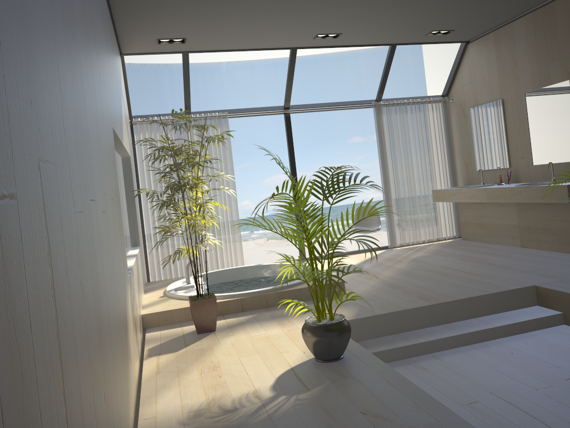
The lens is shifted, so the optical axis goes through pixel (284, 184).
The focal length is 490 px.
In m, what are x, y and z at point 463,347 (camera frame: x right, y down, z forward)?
(1.32, 1.20, 3.63)

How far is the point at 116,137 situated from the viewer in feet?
12.1

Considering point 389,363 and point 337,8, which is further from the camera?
point 337,8

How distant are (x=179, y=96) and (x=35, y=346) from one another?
1625 centimetres

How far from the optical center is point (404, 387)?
8.03 ft

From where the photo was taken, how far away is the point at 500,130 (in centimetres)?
629

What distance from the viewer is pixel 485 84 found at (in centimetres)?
652

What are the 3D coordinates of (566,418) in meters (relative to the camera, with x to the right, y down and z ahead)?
(1.43, 1.18, 2.49)

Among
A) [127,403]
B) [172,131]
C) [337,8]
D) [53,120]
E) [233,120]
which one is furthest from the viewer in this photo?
[233,120]

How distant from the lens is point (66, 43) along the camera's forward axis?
1.58 metres

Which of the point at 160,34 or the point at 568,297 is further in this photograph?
the point at 160,34

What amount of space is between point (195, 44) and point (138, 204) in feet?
6.92

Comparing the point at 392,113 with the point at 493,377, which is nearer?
the point at 493,377

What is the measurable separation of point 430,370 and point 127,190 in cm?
319

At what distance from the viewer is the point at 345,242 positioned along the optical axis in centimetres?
1728

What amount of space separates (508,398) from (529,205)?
356 centimetres

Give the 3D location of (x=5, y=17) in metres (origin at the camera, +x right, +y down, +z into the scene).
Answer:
(-0.50, -0.30, 0.88)

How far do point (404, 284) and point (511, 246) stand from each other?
222 centimetres

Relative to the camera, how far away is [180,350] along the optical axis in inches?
135

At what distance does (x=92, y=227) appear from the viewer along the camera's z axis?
172 centimetres

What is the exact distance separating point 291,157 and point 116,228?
4.29 meters

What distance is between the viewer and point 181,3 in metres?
4.34

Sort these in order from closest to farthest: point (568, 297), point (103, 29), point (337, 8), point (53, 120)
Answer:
1. point (53, 120)
2. point (103, 29)
3. point (568, 297)
4. point (337, 8)
